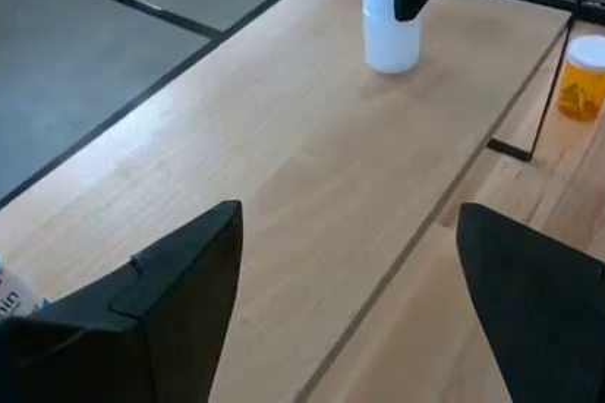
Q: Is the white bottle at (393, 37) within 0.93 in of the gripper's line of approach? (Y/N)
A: N
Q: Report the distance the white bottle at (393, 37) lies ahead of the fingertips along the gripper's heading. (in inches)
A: 7.4
